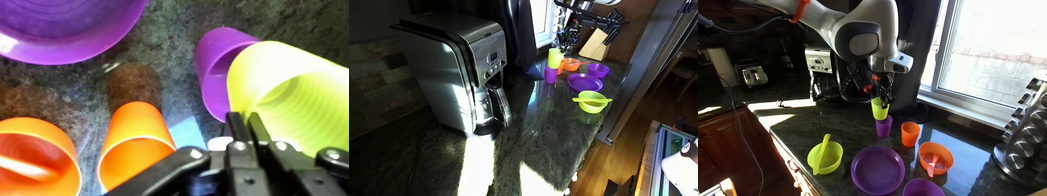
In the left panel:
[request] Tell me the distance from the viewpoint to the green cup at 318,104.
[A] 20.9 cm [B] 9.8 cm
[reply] A
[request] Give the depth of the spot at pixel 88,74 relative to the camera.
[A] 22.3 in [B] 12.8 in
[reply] B
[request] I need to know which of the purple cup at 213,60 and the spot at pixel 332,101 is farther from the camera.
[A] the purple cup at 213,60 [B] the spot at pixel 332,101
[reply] A
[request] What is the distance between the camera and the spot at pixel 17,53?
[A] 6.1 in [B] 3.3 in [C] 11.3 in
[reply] C
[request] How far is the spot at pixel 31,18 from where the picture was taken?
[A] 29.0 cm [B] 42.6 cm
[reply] A
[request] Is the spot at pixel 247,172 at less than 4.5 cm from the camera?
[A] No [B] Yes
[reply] A
